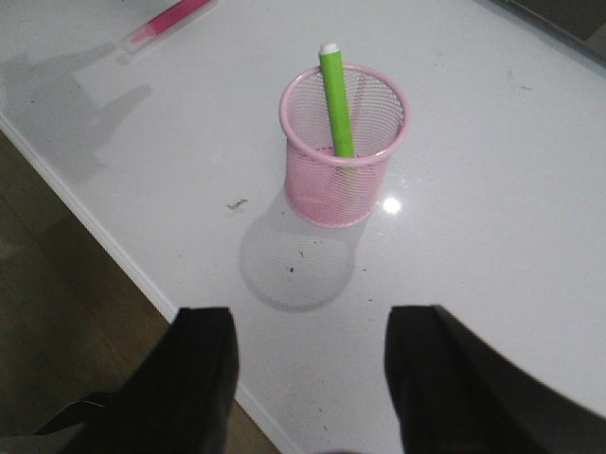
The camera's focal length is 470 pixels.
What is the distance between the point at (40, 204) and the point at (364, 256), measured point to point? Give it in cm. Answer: The distance is about 121.2 cm.
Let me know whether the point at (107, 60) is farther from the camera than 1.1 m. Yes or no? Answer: no
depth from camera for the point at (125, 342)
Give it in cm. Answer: I'd say 112.7 cm.
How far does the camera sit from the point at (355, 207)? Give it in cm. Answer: Its depth is about 36.2 cm.
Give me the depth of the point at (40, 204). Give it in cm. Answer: 130.4 cm.
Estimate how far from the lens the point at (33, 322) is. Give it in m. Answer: The camera is 1.148 m from the point at (33, 322).
